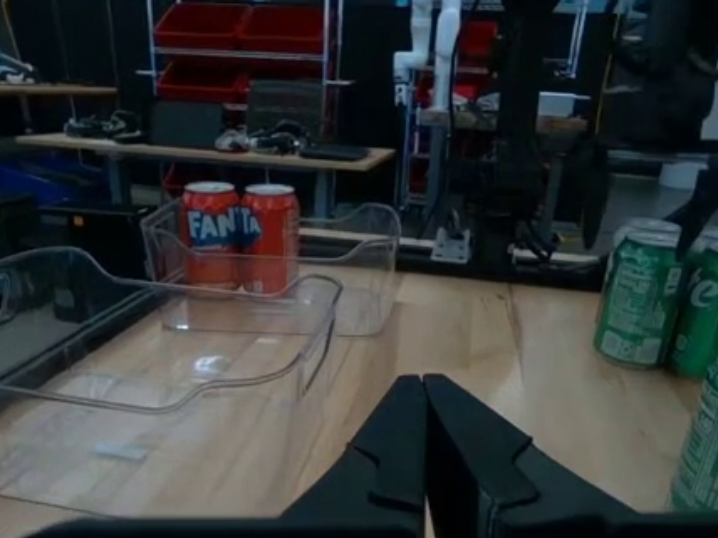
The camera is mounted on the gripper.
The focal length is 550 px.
<question>If the arm picks up objects in order from the left of the image to the right, which does it grab first, the red can @ (270,203) or the green can @ (639,299)?</question>
<answer>the red can</answer>
<question>If the aim is to nudge the green can @ (639,299) so it ends up further from the red can @ (270,203), should the gripper contact the green can @ (639,299) on its left or right side from the camera's perspective?</question>
<answer>left</answer>
<question>Suppose the image is rotated 180 degrees. Which of the green can @ (639,299) or the red can @ (270,203) would end up nearer the bottom edge?</question>
<answer>the red can</answer>
